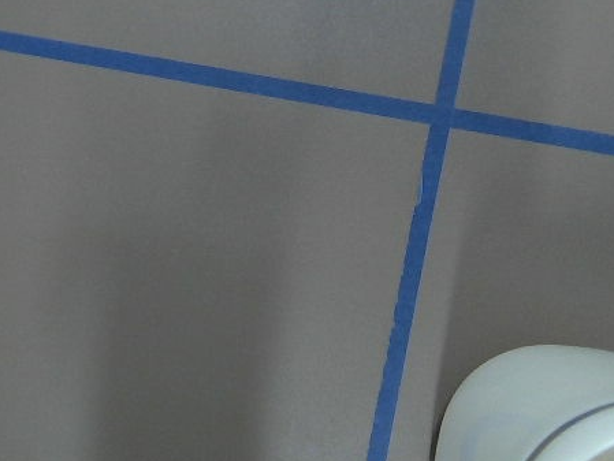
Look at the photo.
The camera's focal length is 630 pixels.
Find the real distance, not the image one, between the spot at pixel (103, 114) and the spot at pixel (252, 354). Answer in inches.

roughly 5.8 inches

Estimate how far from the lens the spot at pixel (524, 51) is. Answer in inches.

roughly 12.8 inches

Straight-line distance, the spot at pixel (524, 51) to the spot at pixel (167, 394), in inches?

roughly 10.0 inches

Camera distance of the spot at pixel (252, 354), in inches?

roughly 12.9 inches

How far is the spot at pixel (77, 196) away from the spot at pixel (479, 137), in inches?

roughly 8.3 inches

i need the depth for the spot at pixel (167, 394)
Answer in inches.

roughly 12.9 inches

